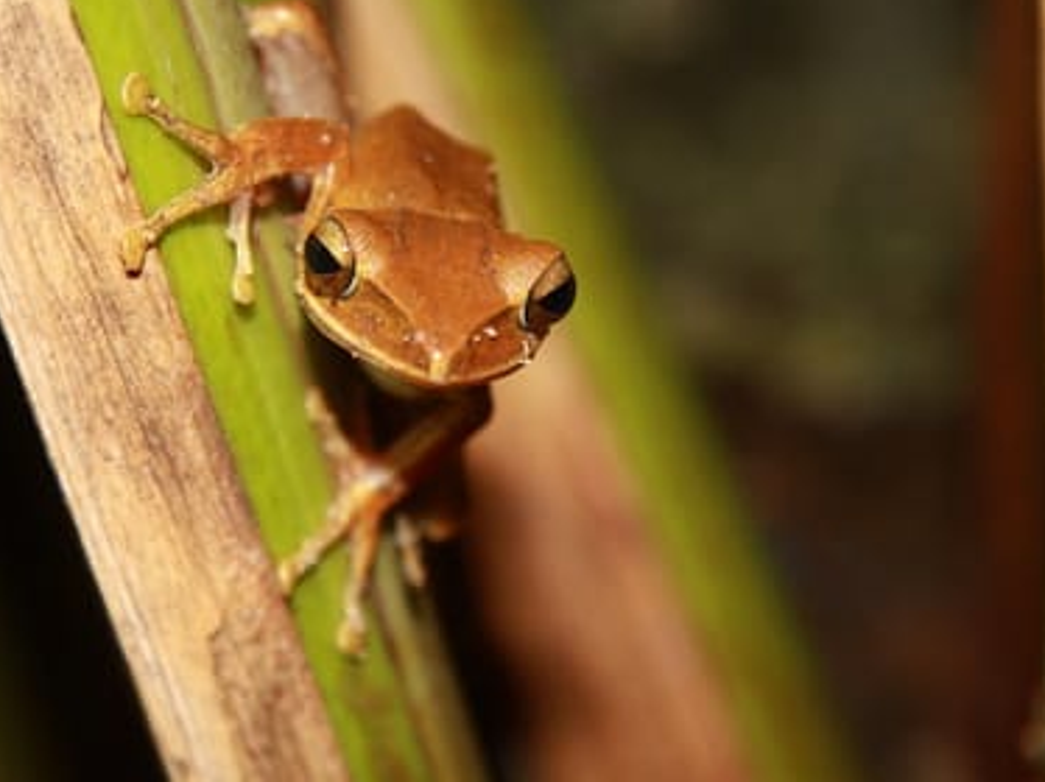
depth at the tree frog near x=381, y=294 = 0.156m
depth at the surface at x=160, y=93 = 0.127m
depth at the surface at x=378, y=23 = 0.162m
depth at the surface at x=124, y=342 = 0.128m
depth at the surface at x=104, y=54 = 0.125m
